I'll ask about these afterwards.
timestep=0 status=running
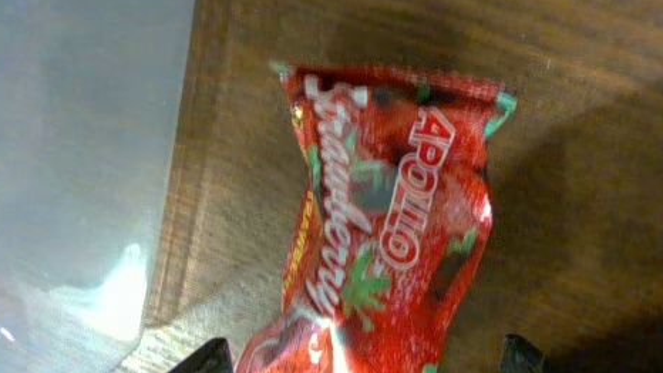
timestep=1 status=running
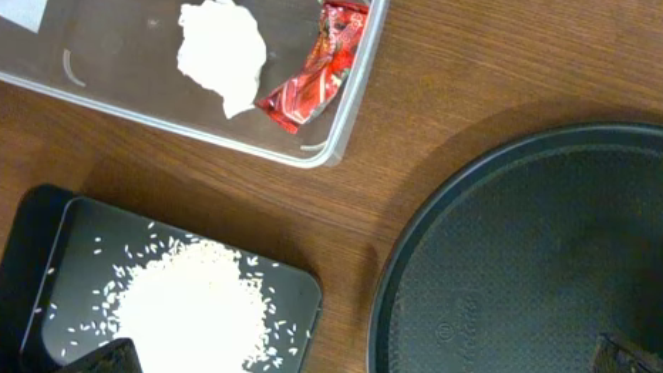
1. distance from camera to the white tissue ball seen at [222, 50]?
roughly 40.0 cm
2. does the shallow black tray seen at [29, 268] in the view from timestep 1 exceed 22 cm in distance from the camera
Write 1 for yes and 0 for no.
1
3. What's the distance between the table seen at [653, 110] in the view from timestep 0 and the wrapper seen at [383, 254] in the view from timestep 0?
roughly 7.1 cm
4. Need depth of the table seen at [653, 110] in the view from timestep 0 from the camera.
roughly 9.9 cm
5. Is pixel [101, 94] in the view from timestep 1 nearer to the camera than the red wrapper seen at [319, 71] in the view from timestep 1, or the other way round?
the red wrapper seen at [319, 71] in the view from timestep 1
